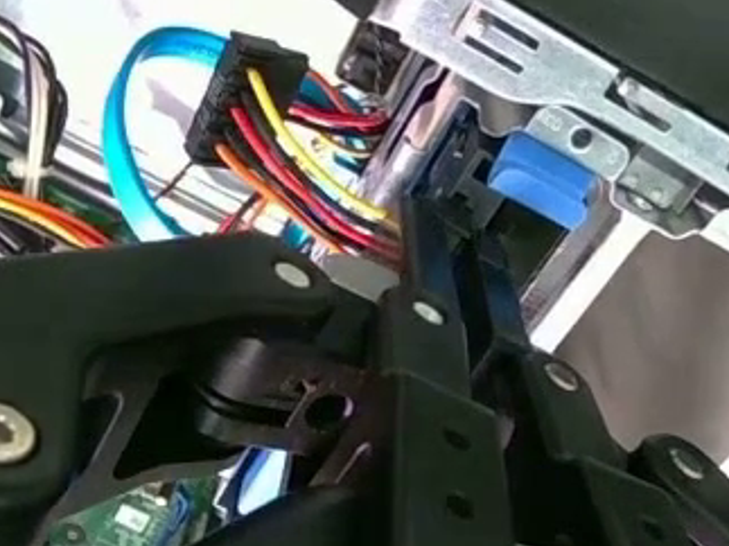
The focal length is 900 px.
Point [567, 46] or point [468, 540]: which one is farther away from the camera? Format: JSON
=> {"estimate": "point [567, 46]"}
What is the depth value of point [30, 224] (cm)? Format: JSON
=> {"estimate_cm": 25.1}
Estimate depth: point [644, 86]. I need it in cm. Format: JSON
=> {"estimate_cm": 12.7}
